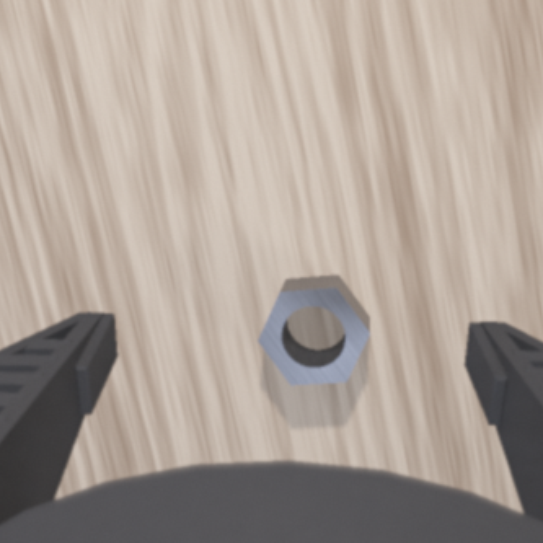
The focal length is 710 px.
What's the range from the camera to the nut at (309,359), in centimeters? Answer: 19.4
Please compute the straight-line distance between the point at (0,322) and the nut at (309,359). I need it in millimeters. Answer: 93
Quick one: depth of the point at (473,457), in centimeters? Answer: 20.3
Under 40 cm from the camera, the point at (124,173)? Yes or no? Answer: Yes.
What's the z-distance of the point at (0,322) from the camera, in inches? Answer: 8.4
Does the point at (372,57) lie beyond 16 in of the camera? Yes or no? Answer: No.
